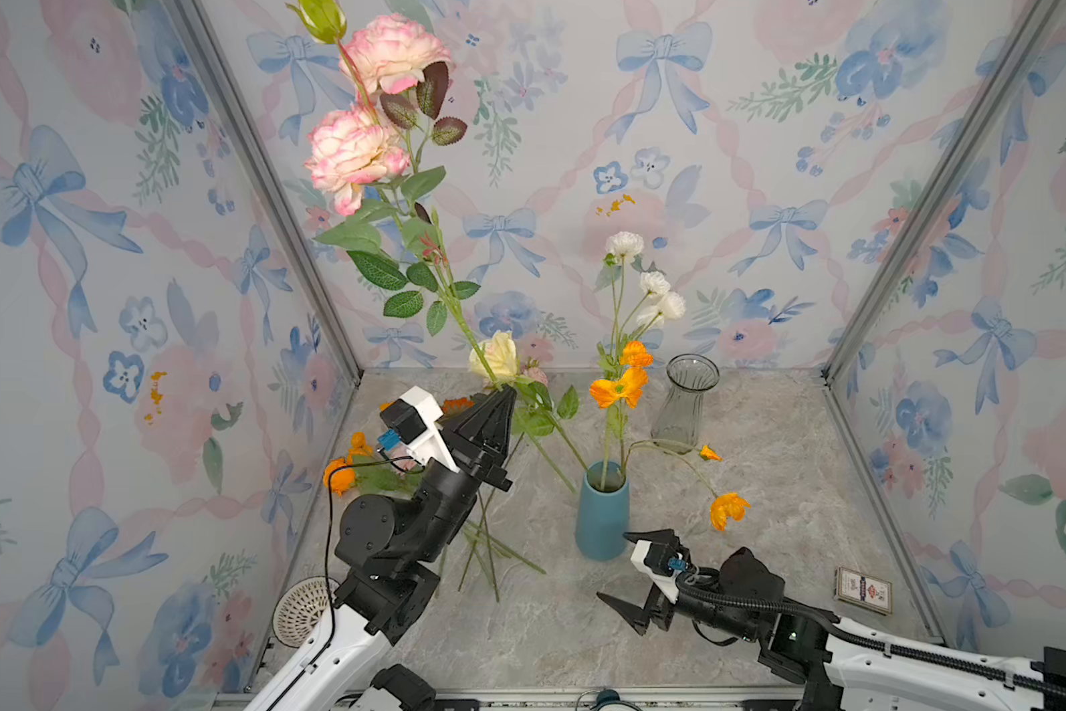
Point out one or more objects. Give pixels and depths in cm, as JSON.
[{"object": "teal ceramic vase", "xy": [602, 520], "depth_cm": 90.1}, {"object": "white ranunculus flower stem", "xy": [654, 301], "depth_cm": 76.9}, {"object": "clear glass vase", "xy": [676, 425], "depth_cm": 111.4}]
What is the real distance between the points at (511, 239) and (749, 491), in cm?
70.5
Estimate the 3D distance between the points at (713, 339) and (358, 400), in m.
0.863
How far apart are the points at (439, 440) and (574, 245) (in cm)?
66.8
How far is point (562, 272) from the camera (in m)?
1.063
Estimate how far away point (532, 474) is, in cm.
104.8
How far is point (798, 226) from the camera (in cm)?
98.1
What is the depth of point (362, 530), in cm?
45.5
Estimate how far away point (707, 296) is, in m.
1.116
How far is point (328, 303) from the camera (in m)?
1.089
